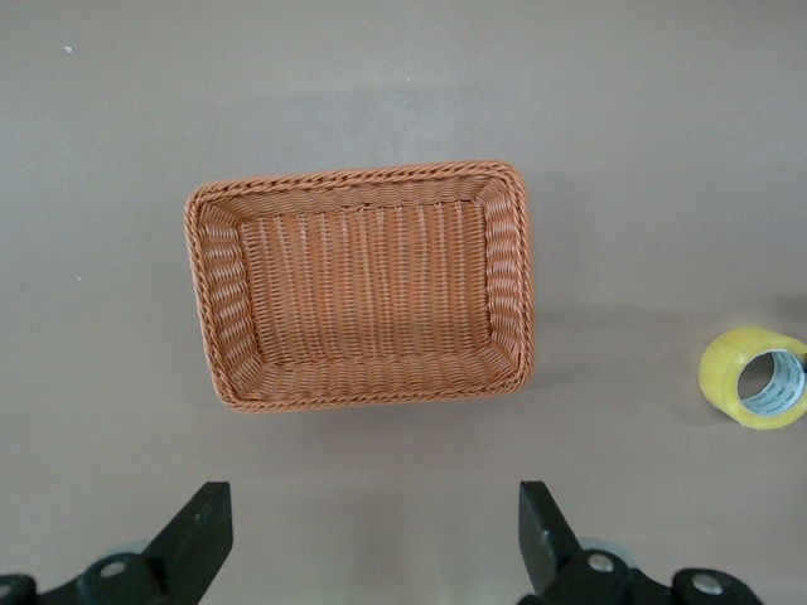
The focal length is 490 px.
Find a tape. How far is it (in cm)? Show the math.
Position in the image: (738, 367)
Endpoints: (752, 327), (752, 427)
Size in the image = 427 - 327 = 100 px
Physical size: about 11.5 cm
Distance from the camera = focal length * physical size / size in the image = 490 * 11.5 / 100 = 56.4 cm
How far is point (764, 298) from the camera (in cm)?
56.2
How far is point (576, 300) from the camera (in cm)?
55.8
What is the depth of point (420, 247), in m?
0.540
